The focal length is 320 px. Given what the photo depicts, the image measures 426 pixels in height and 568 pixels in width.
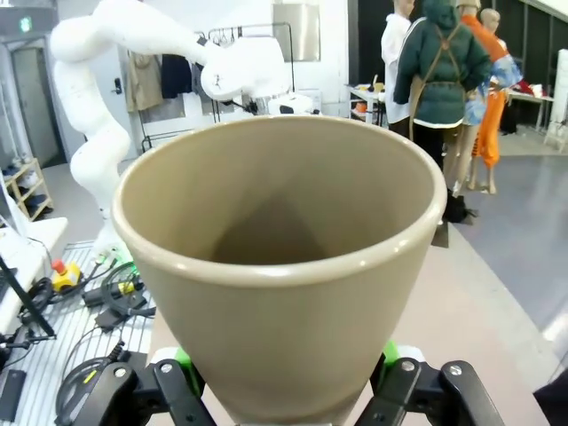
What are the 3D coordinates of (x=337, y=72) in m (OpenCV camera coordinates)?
(0.653, -1.934, 3.718)

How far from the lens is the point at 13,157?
2278mm

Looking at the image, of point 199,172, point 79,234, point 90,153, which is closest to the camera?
point 199,172

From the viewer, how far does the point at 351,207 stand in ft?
0.384

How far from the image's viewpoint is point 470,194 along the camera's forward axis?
2516 mm

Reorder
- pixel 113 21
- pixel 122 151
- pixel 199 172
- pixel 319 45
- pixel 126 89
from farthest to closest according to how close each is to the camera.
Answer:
pixel 319 45 > pixel 126 89 > pixel 122 151 > pixel 113 21 > pixel 199 172

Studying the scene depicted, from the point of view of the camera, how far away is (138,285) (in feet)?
2.621

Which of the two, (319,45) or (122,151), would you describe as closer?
(122,151)

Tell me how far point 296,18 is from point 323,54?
572 mm

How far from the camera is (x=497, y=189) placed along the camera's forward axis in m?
2.571

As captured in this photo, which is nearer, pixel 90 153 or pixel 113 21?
pixel 113 21

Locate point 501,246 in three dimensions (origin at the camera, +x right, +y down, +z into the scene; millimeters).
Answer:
(1524, 148, 1911)

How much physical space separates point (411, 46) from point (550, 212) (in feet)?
6.758

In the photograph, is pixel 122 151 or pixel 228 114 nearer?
pixel 122 151

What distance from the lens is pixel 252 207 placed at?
0.411 ft

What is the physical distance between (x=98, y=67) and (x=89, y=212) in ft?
5.708

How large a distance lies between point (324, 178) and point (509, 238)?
248.4cm

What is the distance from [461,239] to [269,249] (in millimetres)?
2246

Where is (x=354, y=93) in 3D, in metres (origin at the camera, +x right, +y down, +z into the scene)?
(0.725, -1.393, 3.158)

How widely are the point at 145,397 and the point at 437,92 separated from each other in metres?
1.931

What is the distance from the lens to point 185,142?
98mm

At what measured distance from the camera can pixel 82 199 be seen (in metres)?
2.862

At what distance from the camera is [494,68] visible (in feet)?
5.140
